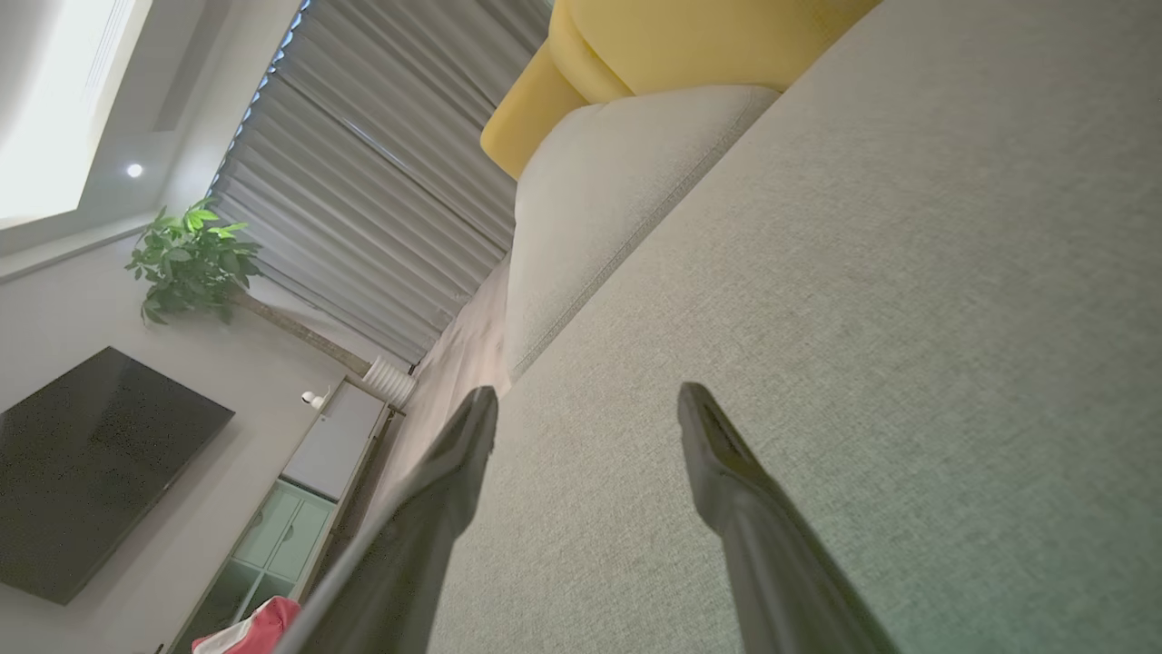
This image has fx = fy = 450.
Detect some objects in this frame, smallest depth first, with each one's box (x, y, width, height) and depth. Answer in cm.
1. gray fabric sofa: [430, 0, 732, 654]; 17.0 cm
2. yellow cushion: [569, 0, 310, 95]; 87.7 cm
3. yellow cushion: [547, 0, 86, 104]; 164.3 cm
4. yellow cushion: [481, 45, 108, 134]; 250.4 cm
5. green potted plant: [125, 198, 246, 180]; 275.4 cm
6. gray curtain: [212, 0, 336, 362]; 346.0 cm

